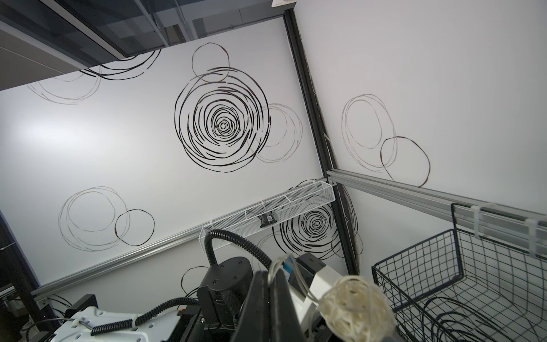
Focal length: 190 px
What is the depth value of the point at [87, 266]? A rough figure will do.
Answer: About 62 cm.
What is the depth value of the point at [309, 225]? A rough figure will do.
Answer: About 74 cm.
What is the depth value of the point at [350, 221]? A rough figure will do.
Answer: About 73 cm.
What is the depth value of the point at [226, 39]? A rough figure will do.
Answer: About 62 cm.
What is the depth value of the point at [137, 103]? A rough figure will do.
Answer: About 60 cm.
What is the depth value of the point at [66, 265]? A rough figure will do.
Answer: About 61 cm.
